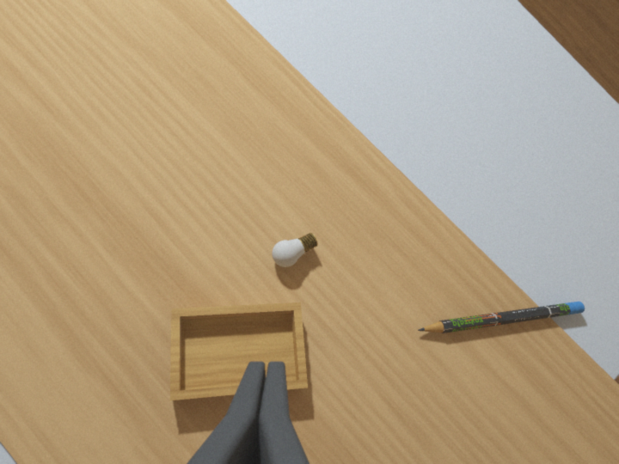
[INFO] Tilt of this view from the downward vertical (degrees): 24
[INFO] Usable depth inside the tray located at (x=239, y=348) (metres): 0.011
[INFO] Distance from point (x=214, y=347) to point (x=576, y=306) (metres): 0.285
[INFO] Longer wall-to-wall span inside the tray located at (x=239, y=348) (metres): 0.075
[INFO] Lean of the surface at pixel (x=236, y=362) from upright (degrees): 90
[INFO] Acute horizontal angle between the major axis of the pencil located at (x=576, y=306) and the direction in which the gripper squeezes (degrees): 9
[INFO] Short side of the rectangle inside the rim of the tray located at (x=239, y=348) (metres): 0.045
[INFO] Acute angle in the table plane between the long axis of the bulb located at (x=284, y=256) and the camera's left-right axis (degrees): 31
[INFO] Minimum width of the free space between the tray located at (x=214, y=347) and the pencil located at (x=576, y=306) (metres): 0.089
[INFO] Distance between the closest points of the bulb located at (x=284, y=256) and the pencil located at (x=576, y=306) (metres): 0.097
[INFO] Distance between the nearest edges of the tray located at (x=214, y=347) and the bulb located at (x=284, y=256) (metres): 0.028
